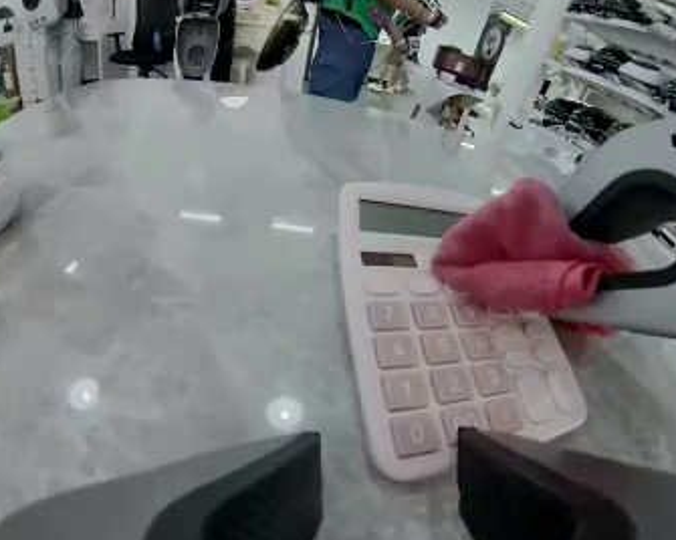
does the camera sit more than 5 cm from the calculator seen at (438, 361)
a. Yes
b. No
a
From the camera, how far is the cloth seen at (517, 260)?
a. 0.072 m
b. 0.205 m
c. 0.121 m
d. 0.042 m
c
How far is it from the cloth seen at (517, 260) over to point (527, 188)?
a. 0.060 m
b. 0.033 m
b
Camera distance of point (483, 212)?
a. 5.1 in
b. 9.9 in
a
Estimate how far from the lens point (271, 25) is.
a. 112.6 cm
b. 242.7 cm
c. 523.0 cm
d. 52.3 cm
b
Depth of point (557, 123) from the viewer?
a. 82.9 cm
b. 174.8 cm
b
